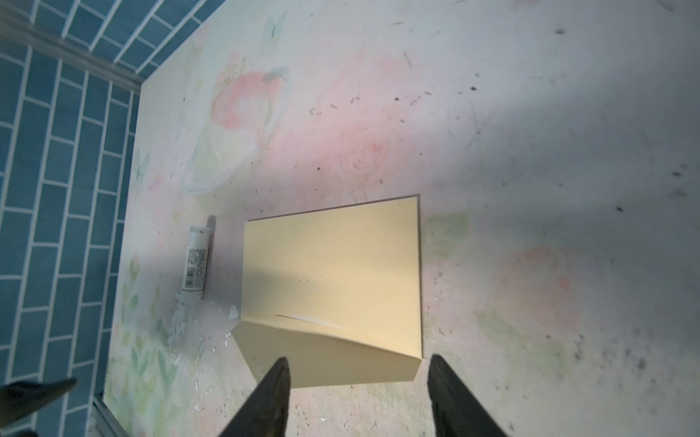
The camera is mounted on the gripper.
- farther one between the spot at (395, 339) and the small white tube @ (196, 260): the small white tube @ (196, 260)
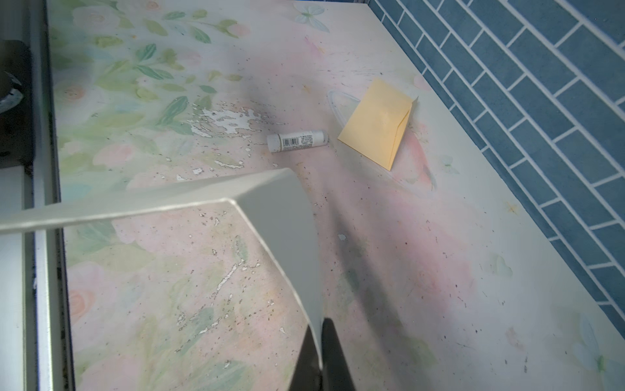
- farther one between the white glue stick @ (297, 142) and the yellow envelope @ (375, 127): the yellow envelope
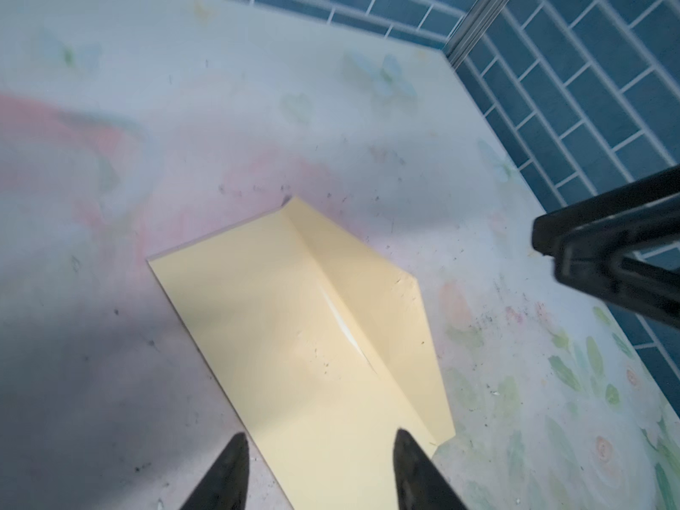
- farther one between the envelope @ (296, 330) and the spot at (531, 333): the spot at (531, 333)
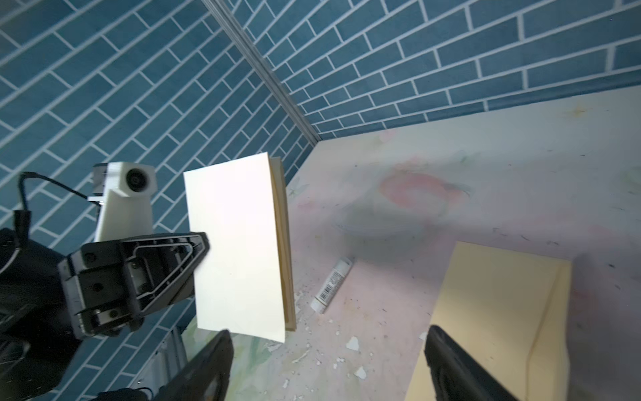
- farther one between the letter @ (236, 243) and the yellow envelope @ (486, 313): the yellow envelope
